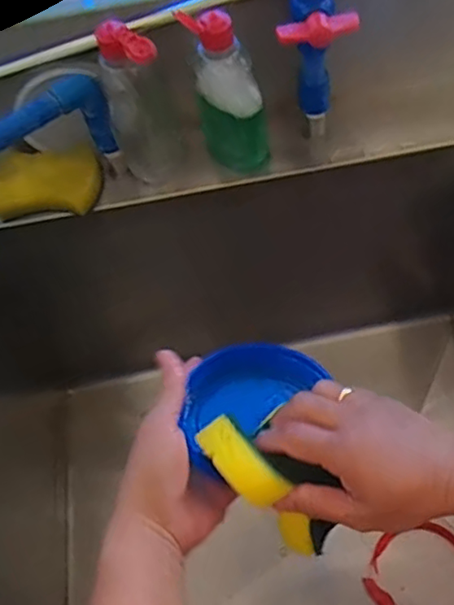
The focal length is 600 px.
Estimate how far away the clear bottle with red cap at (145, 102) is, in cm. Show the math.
Edge pixels: (114, 19), (162, 184)
Actual size ≈ 15.8 cm
Size in pixels = √((162 - 114)² + (184 - 19)²) = 172 px
Depth = focal length × actual size / size in pixels = 600 × 15.8 / 172 = 55.1 cm
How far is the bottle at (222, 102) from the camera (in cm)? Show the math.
Edge pixels: (207, 10), (248, 174)
Actual size ≈ 15.3 cm
Size in pixels = √((248 - 207)² + (174 - 10)²) = 169 px
Depth = focal length × actual size / size in pixels = 600 × 15.3 / 169 = 54.3 cm
